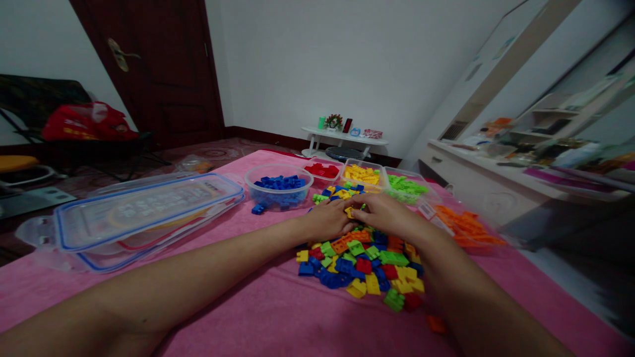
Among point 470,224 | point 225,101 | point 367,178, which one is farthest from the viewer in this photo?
point 225,101

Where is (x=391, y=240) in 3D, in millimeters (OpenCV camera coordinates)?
(135, 146, 266)

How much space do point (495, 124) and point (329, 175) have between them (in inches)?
53.62

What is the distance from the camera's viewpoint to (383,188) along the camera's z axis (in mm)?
463

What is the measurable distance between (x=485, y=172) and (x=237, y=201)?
35.86 inches

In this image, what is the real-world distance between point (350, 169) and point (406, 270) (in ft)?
1.42

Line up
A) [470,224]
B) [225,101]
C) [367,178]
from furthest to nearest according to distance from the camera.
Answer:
1. [225,101]
2. [367,178]
3. [470,224]

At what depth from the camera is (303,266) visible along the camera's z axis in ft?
0.73

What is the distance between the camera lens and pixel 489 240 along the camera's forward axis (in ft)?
0.93

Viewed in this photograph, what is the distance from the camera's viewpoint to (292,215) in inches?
13.45

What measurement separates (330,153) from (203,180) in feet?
3.13

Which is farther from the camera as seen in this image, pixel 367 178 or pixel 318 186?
pixel 367 178

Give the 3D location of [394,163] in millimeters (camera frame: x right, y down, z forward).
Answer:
(998, -226, 1900)

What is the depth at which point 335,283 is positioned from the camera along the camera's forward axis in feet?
0.69

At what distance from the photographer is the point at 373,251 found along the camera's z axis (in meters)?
0.24

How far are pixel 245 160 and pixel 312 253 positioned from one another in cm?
49.2

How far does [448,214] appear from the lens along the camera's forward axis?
13.85 inches

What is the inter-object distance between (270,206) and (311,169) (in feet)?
0.68

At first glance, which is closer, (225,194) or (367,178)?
(225,194)

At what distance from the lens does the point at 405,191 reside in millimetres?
485

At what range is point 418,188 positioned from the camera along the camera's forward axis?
500 mm

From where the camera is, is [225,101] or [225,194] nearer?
[225,194]

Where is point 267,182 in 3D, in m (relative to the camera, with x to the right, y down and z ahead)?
(-0.124, 0.018, 0.401)
